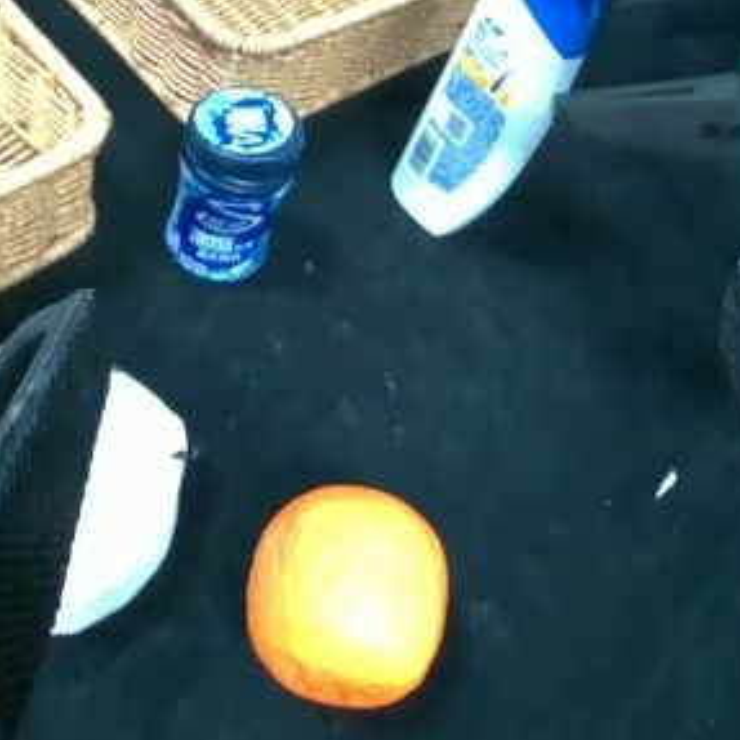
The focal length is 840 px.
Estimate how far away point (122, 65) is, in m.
0.457
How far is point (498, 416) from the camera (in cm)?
40.6
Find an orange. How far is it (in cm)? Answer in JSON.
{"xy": [351, 599], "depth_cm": 27.0}
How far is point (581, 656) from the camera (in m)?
0.351
